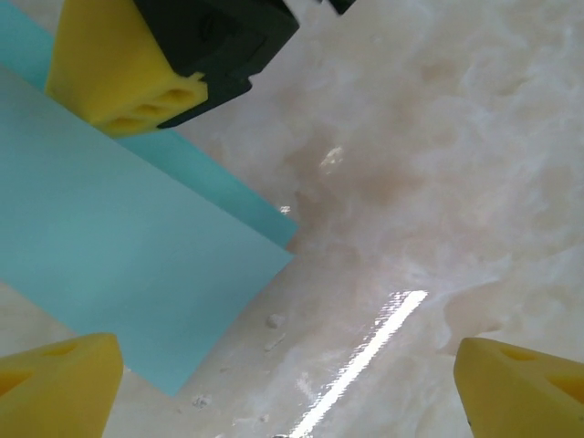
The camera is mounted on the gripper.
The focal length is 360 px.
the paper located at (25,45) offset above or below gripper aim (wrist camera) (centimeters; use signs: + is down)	-7.3
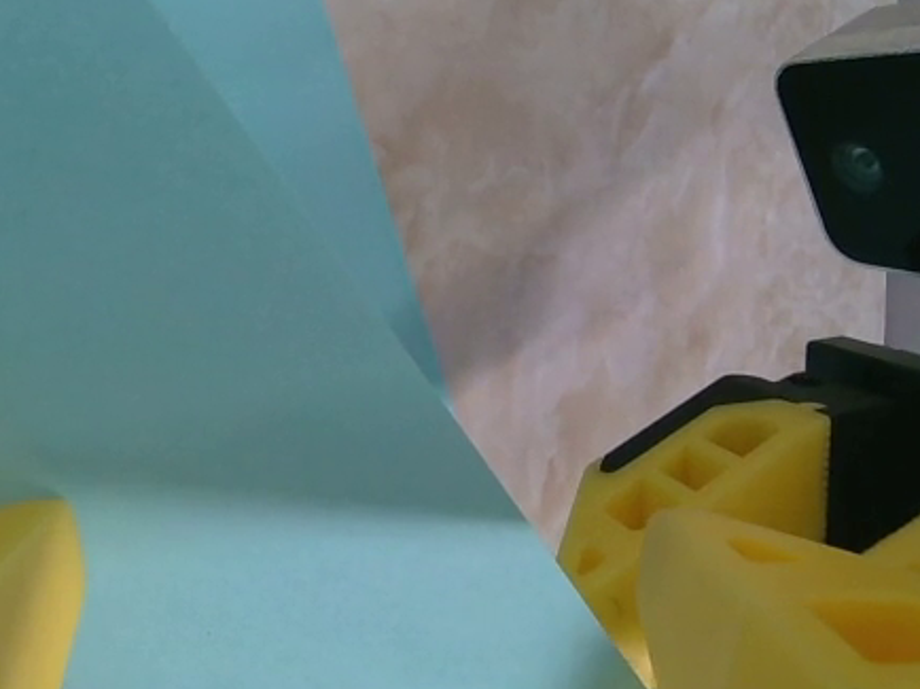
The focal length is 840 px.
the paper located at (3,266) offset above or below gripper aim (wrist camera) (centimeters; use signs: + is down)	-3.6
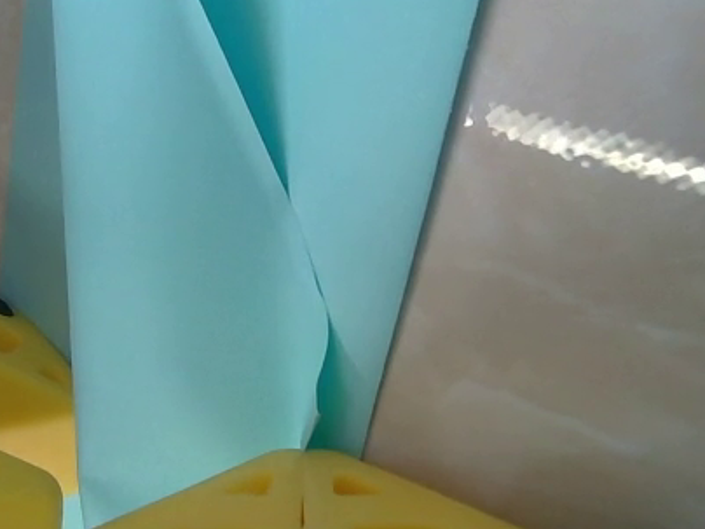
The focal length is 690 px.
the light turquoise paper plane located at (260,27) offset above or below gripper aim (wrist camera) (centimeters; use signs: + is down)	-5.7
